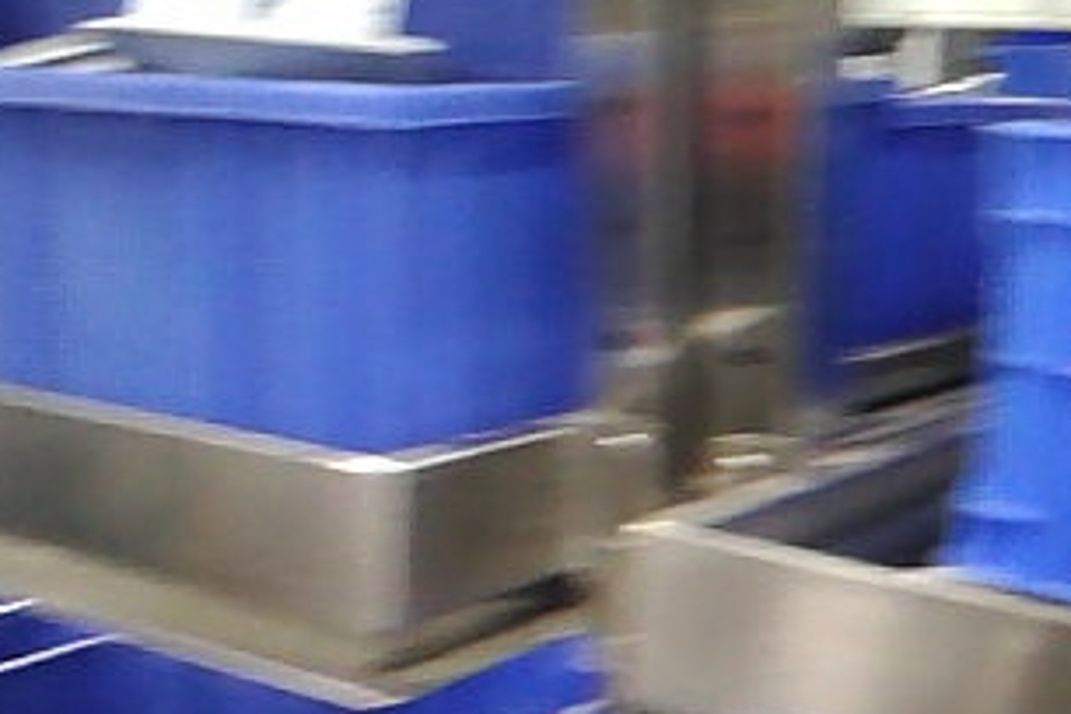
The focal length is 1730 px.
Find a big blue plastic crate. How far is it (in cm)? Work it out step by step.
Pixel: (355, 257)
Edge pixels: (217, 421), (227, 81)
Size in pixels = √((227 − 217)² + (421 − 81)²) = 340 px
Actual size ≈ 14.7 cm
Distance = focal length × actual size ÷ size in pixels = 1730 × 14.7 ÷ 340 = 74.8 cm
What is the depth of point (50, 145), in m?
0.814
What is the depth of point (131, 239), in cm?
78.6
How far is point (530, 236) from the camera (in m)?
0.764
